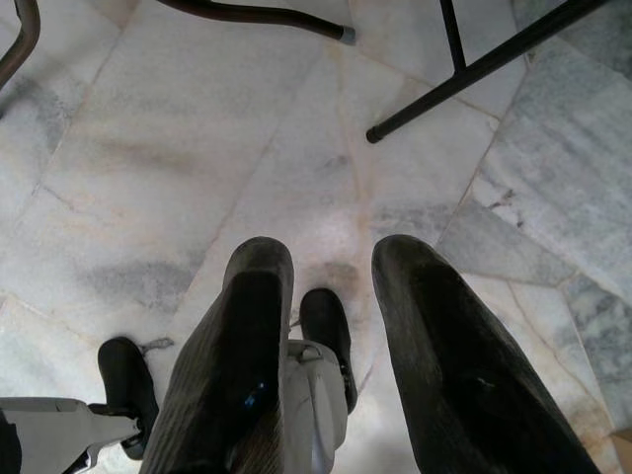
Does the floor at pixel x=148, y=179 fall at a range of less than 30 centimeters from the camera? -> no
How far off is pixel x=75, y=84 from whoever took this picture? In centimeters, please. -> ~69.2 centimeters
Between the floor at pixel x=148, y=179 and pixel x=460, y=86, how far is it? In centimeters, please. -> ~51.3 centimeters
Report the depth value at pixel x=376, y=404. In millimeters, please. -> ~649 millimeters
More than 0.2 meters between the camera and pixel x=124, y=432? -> yes
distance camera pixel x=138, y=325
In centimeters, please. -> ~66.2 centimeters
